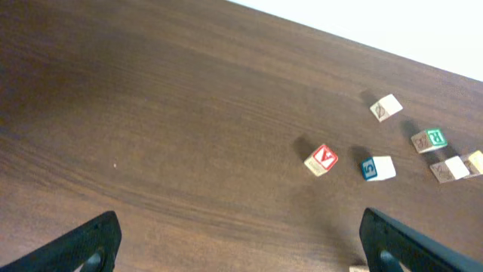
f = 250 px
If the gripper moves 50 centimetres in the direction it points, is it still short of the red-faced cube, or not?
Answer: No.
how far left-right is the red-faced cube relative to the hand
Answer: 11 centimetres to the right.
